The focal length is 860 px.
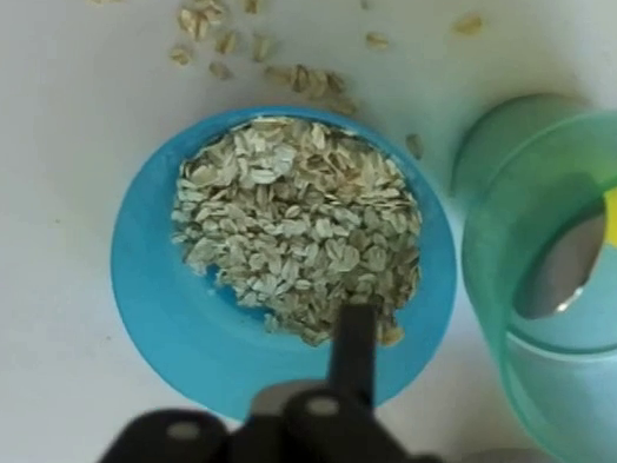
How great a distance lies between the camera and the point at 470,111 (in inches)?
12.91

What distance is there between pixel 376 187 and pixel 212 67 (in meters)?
0.076

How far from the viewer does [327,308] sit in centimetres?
33.8

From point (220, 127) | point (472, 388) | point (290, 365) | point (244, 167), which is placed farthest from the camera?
point (472, 388)

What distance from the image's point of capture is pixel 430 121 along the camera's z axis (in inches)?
12.96

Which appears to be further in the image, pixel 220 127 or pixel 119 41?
pixel 119 41

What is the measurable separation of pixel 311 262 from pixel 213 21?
95 mm

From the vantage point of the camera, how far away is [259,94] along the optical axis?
0.328 metres

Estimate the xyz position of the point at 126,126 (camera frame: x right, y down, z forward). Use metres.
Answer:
(-0.068, -0.040, 0.336)

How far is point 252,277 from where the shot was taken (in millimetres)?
337

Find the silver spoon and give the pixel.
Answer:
(562, 268)

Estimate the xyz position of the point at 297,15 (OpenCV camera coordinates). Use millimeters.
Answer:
(-4, -78, 318)

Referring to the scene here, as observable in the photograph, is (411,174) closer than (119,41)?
Yes

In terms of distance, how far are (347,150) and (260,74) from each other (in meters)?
0.047

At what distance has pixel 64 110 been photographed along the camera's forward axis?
0.336 m

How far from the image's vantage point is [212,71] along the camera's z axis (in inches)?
12.86

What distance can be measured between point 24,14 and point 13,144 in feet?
0.161

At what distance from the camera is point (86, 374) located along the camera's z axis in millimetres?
374

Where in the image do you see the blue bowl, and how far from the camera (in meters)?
[178, 341], 0.328 meters
